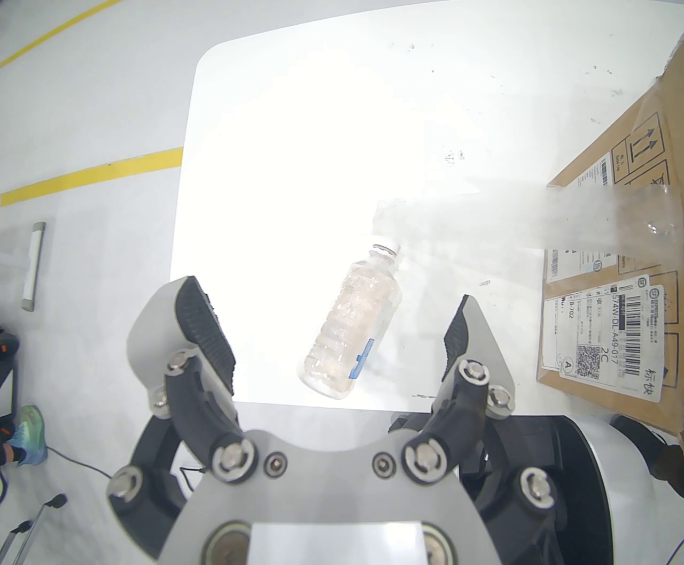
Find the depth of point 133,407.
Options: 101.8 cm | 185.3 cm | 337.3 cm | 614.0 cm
101.8 cm
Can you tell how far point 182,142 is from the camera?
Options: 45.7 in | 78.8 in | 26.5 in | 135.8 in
45.7 in
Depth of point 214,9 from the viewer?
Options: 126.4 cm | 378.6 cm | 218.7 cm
126.4 cm
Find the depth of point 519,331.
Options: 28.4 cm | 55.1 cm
28.4 cm
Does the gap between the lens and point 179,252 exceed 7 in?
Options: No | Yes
Yes
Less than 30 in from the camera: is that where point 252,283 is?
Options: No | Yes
Yes
